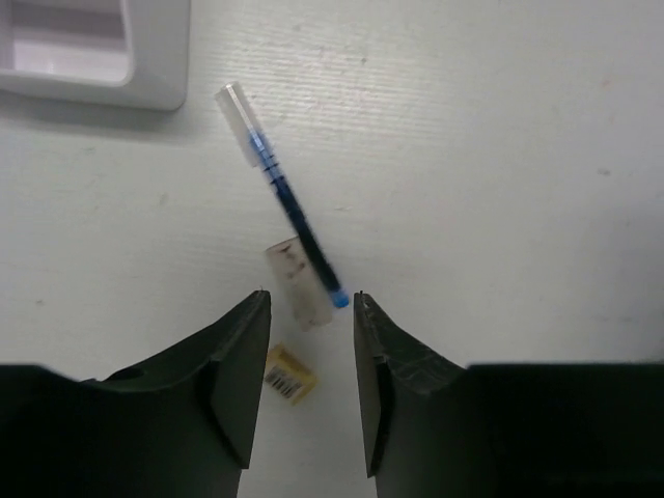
[INFO] the white organiser tray seen at x=118, y=52 offset from gripper (L/R): 4 inches to the left
[INFO] jaw tips to the white organiser tray seen at x=118, y=52 forward along the tool axis: 5 inches
